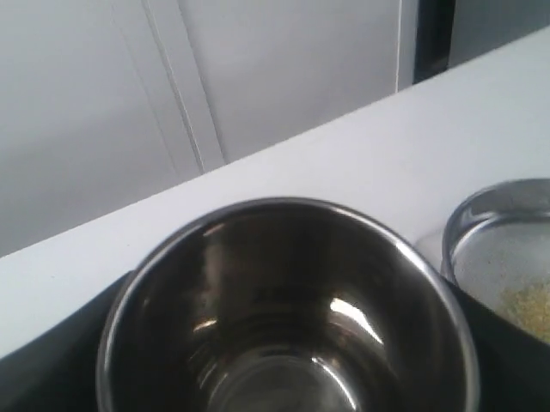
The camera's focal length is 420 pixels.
Going by depth from the camera, is point 293,63 the nearer one relative to point 491,177? -> Nope.
How far from the camera would you say point 489,291 is? Roughly is fine. -> Depth: 36 cm.
From where this photo was taken, how far away is point 473,234? Roughly is fine. -> Depth: 40 cm.
In terms of distance from the camera, does point 449,21 exceed point 88,131? -> Yep.
